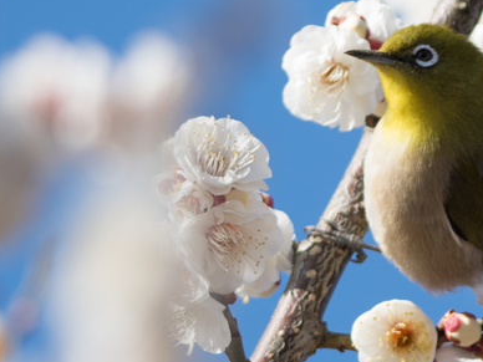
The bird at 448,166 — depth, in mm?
388 millimetres
